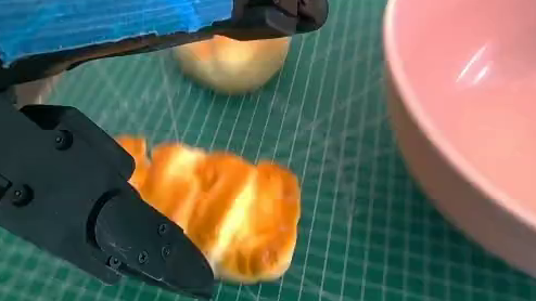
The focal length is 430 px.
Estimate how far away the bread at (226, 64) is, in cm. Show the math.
Physical size: about 6.8 cm
Endpoints: (178, 63), (281, 66)
Size in the image = sqrt((281 - 178)^2 + (66 - 63)^2) = 103 px
Depth = focal length * physical size / size in the image = 430 * 6.8 / 103 = 28.4 cm
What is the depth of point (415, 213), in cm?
22.3
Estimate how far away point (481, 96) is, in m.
0.251
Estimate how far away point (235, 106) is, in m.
0.276
